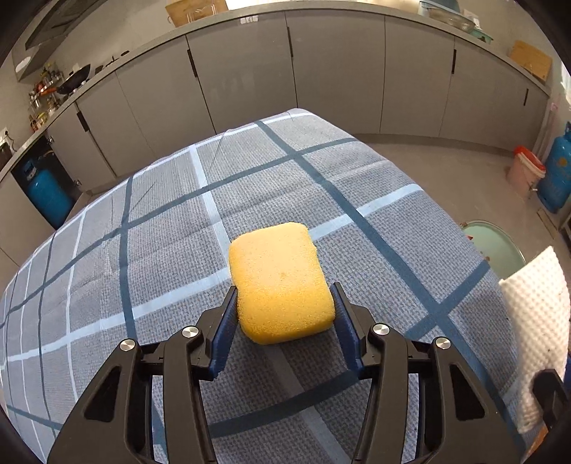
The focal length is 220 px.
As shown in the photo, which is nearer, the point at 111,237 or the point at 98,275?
the point at 98,275

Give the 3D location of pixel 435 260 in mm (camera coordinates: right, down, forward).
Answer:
(117, 20, 139)

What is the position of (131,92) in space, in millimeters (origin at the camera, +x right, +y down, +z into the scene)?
(-761, -710, 733)

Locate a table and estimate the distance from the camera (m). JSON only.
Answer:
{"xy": [150, 257], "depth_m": 0.173}

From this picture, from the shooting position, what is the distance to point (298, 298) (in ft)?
0.350

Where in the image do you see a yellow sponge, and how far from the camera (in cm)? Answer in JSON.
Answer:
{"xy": [281, 282], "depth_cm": 11.2}

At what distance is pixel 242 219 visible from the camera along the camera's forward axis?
187 mm

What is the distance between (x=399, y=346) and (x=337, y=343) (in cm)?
6.2

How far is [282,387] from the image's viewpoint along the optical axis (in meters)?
0.108

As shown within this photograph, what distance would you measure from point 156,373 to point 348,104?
1114 mm

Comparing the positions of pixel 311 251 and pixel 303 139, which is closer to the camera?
pixel 311 251

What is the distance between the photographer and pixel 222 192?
8.33 inches

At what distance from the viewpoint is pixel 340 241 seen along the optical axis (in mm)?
162

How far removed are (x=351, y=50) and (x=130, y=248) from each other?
1024 mm

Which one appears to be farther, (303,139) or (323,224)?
(303,139)

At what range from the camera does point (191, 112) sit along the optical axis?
0.891 meters

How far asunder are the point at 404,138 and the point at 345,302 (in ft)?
4.083

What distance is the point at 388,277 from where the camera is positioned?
139 millimetres

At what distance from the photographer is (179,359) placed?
60 millimetres
